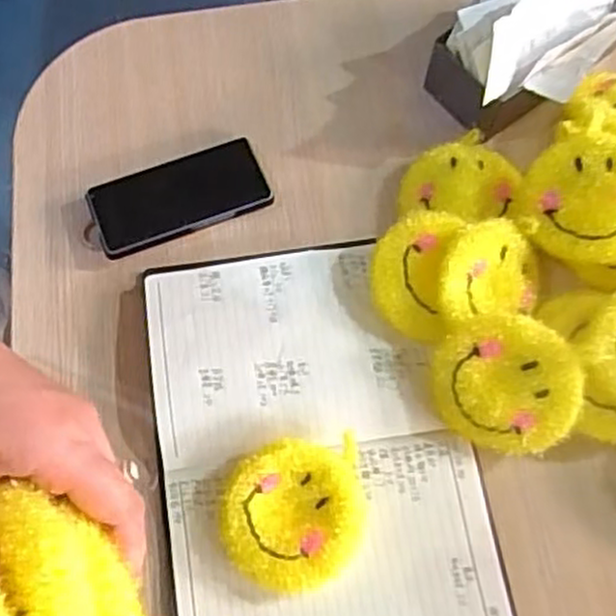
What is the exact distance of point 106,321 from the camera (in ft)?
2.16

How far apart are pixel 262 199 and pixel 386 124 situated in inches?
6.16

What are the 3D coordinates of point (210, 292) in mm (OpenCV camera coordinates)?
(-85, -14, 651)

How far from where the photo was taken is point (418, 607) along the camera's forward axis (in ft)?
1.94

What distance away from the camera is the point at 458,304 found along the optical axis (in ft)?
2.04

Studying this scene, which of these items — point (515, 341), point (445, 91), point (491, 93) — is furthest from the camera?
point (445, 91)

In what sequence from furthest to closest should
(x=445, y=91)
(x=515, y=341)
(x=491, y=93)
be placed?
(x=445, y=91) → (x=491, y=93) → (x=515, y=341)

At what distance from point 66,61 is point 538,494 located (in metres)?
0.61

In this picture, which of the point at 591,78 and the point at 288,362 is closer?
the point at 288,362

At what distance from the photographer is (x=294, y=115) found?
2.410 ft

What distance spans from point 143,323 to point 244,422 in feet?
0.42

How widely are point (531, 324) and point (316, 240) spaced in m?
0.20

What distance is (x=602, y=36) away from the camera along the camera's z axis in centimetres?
67.0

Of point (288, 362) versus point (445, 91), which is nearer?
point (288, 362)

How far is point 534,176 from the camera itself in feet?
2.12

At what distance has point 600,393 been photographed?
0.60 meters

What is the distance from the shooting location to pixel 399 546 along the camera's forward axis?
60.2 cm

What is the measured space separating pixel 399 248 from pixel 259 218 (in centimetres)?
13.7

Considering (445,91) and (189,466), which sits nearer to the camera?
(189,466)

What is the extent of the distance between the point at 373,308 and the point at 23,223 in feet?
1.10

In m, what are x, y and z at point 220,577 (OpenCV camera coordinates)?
(-0.068, 0.208, 0.591)

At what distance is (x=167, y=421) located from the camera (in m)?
0.62

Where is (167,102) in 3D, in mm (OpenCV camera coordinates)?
(-144, -210, 746)
